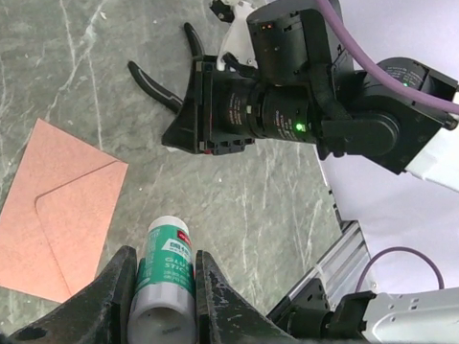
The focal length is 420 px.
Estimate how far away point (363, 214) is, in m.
0.806
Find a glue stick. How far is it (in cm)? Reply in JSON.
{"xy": [159, 315], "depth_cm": 8.8}
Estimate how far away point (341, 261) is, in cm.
76.4
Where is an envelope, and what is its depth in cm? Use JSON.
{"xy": [46, 244], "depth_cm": 40.0}
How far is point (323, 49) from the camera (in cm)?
31.5
